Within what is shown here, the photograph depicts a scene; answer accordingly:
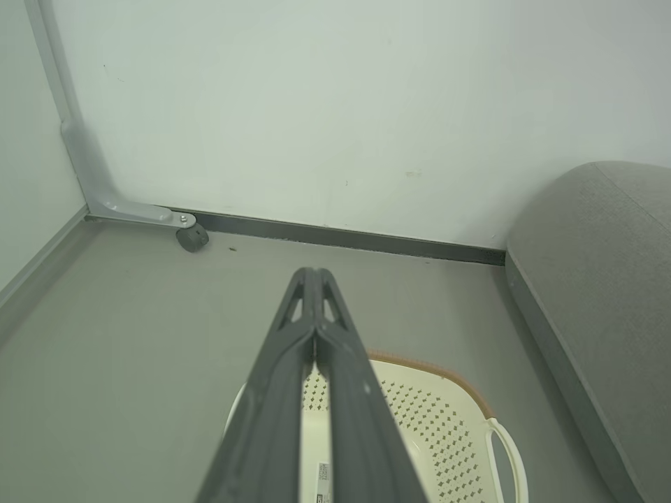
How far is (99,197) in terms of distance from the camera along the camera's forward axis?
666 mm

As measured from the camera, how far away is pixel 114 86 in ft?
1.921

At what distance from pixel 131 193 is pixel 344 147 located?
1.590ft

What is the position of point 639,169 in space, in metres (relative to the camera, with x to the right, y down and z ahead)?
(0.527, -0.142, 0.609)

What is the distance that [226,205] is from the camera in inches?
30.17

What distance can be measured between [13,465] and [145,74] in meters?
0.634

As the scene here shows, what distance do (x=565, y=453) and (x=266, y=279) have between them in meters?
0.620

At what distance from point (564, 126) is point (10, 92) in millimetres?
932

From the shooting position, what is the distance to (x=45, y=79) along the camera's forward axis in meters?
0.521

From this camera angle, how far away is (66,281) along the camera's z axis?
2.005 feet

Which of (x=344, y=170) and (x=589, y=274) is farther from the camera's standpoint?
(x=344, y=170)

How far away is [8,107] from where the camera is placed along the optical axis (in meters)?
0.456

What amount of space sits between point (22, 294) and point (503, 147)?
3.000 ft

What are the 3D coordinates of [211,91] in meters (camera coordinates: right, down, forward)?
(-0.222, -0.288, 0.603)

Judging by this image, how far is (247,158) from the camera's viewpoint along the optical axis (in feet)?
2.266

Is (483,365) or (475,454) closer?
(475,454)

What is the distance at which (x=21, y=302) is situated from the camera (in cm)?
51.6

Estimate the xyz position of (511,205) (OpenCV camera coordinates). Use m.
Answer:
(0.391, -0.101, 0.783)

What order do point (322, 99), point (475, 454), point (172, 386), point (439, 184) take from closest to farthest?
point (475, 454) → point (172, 386) → point (322, 99) → point (439, 184)

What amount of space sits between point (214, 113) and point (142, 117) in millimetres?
140

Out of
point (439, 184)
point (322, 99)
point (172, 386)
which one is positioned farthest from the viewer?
point (439, 184)

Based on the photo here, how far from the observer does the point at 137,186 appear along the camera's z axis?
72.3 centimetres
